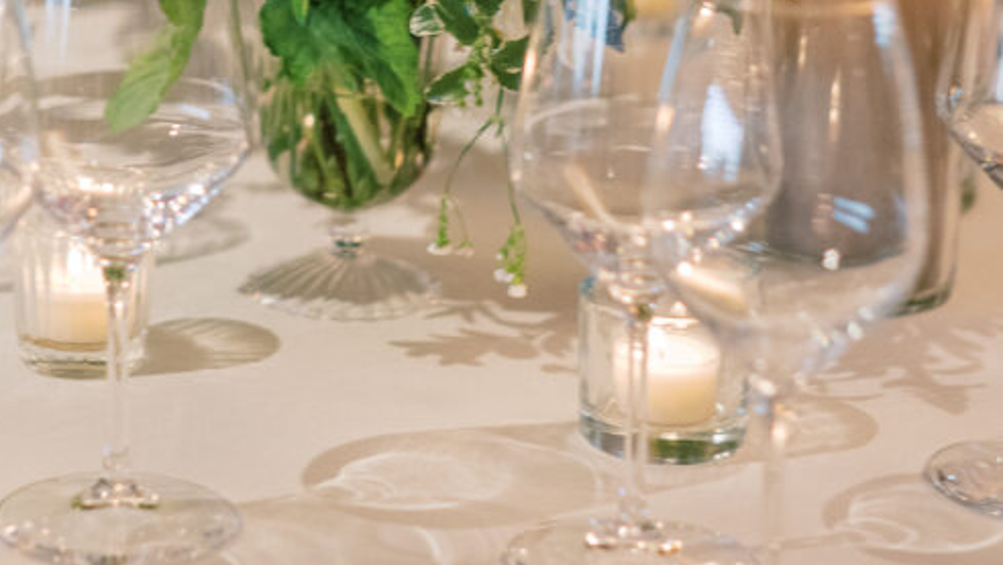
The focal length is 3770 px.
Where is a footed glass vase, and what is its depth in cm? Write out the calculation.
Pixel: (347, 184)
Opposite edges: (335, 78), (351, 321)
Size in pixels = √((351 - 335)² + (321 - 78)²) = 244 px
True size ≈ 8.6 cm
Depth = focal length × true size / size in pixels = 3770 × 8.6 / 244 = 132.9 cm
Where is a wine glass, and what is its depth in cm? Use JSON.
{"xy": [787, 276], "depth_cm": 105.0}
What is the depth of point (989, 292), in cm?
132.8
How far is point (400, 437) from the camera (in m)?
1.22
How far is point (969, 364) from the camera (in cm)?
127.1
